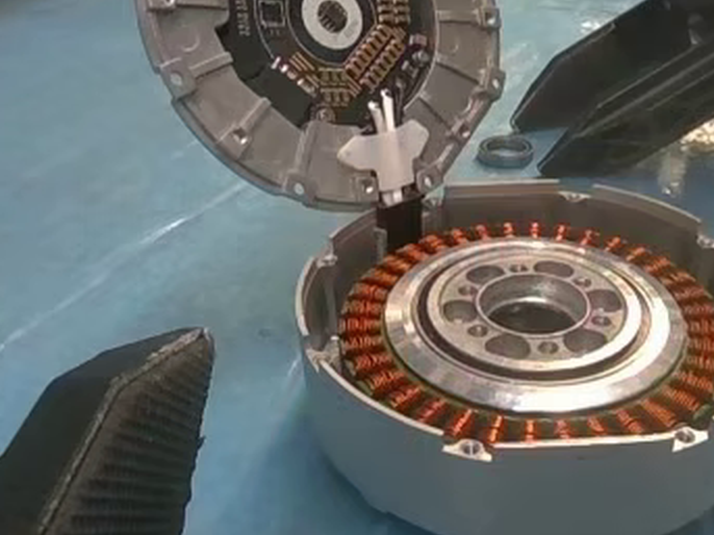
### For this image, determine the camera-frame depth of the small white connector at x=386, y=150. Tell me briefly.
It's 191 mm away.

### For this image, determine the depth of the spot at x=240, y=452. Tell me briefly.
It's 175 mm away.

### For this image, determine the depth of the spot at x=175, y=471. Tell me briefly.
It's 93 mm away.

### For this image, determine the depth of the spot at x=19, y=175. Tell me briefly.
It's 303 mm away.

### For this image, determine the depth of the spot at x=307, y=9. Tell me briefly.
It's 191 mm away.

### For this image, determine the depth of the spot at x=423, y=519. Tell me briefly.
It's 139 mm away.

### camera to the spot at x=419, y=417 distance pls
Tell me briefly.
That's 142 mm.

